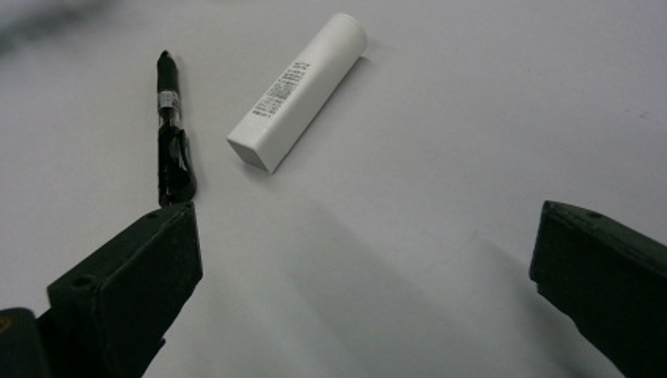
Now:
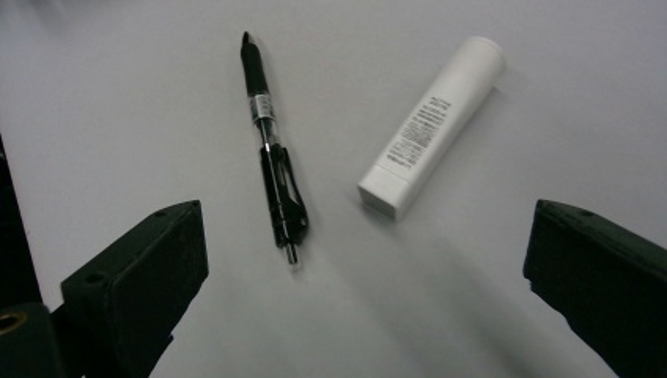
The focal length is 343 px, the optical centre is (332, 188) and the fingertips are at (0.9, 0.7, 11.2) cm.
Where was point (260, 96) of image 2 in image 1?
[165, 92]
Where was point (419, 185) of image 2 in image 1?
[287, 136]
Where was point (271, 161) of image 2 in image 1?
[165, 138]
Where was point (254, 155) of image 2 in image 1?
[155, 138]
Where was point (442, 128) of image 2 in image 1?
[302, 83]
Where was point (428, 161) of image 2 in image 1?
[289, 111]
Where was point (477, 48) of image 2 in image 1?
[338, 21]
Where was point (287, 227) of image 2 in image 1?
[169, 186]
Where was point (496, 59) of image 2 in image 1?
[355, 30]
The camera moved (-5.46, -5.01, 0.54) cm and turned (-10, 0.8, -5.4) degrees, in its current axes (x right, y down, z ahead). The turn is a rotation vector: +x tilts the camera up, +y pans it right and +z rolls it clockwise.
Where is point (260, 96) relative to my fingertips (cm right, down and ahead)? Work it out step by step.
In image 1: (165, 92)
Lens distortion: small
Corrected for the turn = (165, 92) rotated by (10, -0.8, 5.4) degrees = (160, 5)
Shift in x = 160 - 260 = -100 px
Pixels from centre = 160 - 332 = -172 px
Depth = (focal length * move right - pixels from centre * move ahead) / shift = (343 * (-5.46) - (-172) * 0.54) / (-100) = (-1872.78 - (-92.88)) / (-100) = -1779.9 / (-100) = 17.8 cm
Right of the camera = (x - centre x) * depth / focal length = (260 - 332) * 17.8 / 343 = -3.7 cm
Down from the camera = (y - centre y) * depth / focal length = (96 - 188) * 17.8 / 343 = -4.8 cm
From the fingertips = (right, down, depth) - fingertips = (-3.7, -4.8, 17.8) - (0.9, 0.7, 11.2) = (-4.6, -5.5, 6.6) cm
Would closing now pinch that exact spot? no
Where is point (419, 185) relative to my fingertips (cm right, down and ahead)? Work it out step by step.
In image 1: (287, 136)
Lens distortion: small
Corrected for the turn = (287, 136) rotated by (10, -0.8, 5.4) degrees = (288, 68)
Shift in x = 288 - 419 = -131 px
Pixels from centre = 288 - 332 = -44 px
Depth = (focal length * move right - pixels from centre * move ahead) / shift = (343 * (-5.46) - (-44) * 0.54) / (-131) = (-1872.78 - (-23.76)) / (-131) = -1849.02 / (-131) = 14.1 cm
Right of the camera = (x - centre x) * depth / focal length = (419 - 332) * 14.1 / 343 = 3.6 cm
Down from the camera = (y - centre y) * depth / focal length = (185 - 188) * 14.1 / 343 = -0.1 cm
From the fingertips = (right, down, depth) - fingertips = (3.6, -0.1, 14.1) - (0.9, 0.7, 11.2) = (2.7, -0.8, 2.9) cm
Would closing now pinch that exact spot? no
